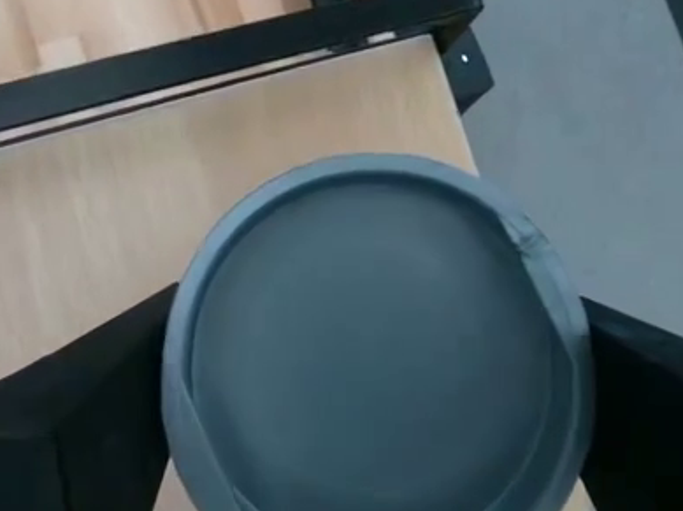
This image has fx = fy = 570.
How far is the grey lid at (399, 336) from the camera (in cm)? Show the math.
True span ≈ 6.2 cm
Endpoints: (167, 336), (585, 336)
Apparent span = 585 - 167 = 418 px
Distance = focal length · true span / apparent span = 570 · 6.2 / 418 = 8.5 cm
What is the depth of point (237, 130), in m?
0.174
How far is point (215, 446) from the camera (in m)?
0.084
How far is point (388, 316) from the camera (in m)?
0.091
